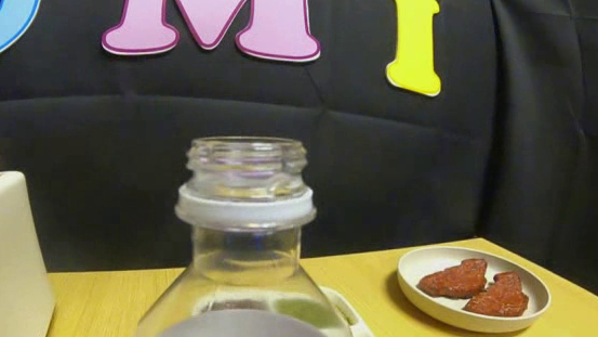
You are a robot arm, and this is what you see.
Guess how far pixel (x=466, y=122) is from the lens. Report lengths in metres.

about 0.791 metres

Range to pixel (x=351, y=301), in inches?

about 14.2 inches

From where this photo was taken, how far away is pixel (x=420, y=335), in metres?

about 0.299 metres

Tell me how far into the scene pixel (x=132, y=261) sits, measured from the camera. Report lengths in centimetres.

about 47.3 centimetres

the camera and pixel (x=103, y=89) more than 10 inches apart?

yes

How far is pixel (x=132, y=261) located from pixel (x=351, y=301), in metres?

about 0.332 metres

